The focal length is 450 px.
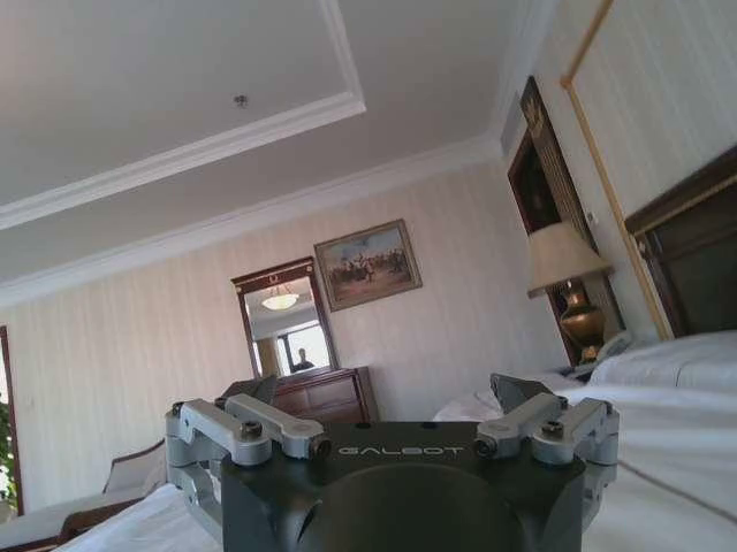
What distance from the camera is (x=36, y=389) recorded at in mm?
3949

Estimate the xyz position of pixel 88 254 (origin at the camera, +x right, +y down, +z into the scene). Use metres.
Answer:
(-2.439, -0.213, 3.965)

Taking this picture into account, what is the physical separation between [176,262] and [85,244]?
0.73m

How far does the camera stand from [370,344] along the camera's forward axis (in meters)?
3.60

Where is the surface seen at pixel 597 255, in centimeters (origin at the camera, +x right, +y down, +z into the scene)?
(113.9, -11.2, 218.9)

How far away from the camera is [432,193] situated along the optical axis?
3.72 metres

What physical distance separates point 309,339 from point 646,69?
282.1cm

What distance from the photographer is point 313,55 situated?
2483mm

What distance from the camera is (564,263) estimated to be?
2.17m

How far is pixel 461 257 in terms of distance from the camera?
3.60 m

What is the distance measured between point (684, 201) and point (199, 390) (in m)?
3.52

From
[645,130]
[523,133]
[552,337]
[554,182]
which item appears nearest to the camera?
[645,130]

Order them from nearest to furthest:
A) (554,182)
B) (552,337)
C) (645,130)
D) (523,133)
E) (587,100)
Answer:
1. (645,130)
2. (587,100)
3. (554,182)
4. (523,133)
5. (552,337)

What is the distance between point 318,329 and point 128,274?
182.4cm

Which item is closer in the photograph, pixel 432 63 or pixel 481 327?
pixel 432 63

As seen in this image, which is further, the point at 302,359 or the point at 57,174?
the point at 302,359

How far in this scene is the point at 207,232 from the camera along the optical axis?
3.96 meters

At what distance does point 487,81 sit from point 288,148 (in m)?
1.41

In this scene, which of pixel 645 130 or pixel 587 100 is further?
pixel 587 100

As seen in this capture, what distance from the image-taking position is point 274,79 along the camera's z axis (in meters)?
2.58

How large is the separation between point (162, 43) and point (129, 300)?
8.234 feet

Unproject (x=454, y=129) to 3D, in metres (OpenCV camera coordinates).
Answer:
(0.701, -1.156, 3.476)

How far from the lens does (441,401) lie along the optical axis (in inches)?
135.62
